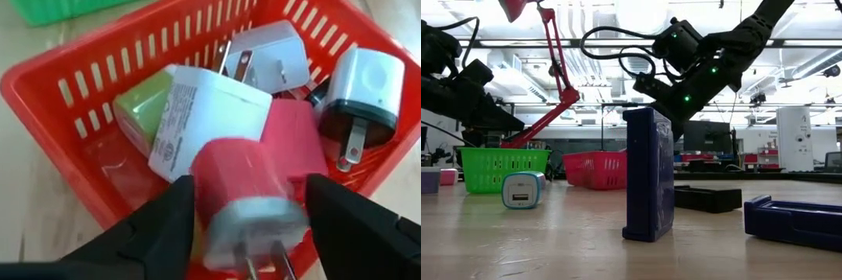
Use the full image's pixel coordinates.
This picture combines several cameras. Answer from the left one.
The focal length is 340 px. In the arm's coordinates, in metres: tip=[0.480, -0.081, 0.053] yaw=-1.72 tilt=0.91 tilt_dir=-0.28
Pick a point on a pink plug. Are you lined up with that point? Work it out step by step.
Pink plug: pixel (244, 195)
Going straight down, the gripper lands at: (260, 195)
Offset right in the image ≈ -0.008 m
Offset up in the image ≈ -0.004 m
Image right, in the arm's axes = (cos(yaw), sin(yaw)) = (cos(-1.72), sin(-1.72)) = (-0.149, -0.989)
Image up, in the arm's axes = (-sin(yaw), cos(yaw)) = (0.989, -0.149)
Move = offset right · image right + offset up · image up = -0.008 · (-0.149, -0.989) + (-0.004) · (0.989, -0.149) = (-0.003, 0.009) m
Target = tip + move = (0.480, -0.081) + (-0.003, 0.009) = (0.477, -0.072) m
Distance to move = √((-0.003)² + 0.009²) = 0.009 m
Lined up (within 0.02 m)? 0.009 < 0.02, so yes
